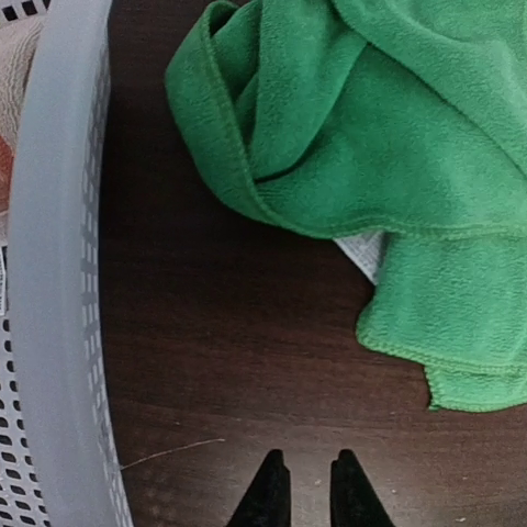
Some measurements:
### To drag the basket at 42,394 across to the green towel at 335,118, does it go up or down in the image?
up

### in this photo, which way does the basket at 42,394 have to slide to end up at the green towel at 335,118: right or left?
right

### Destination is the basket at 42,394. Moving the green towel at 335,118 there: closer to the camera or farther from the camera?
closer

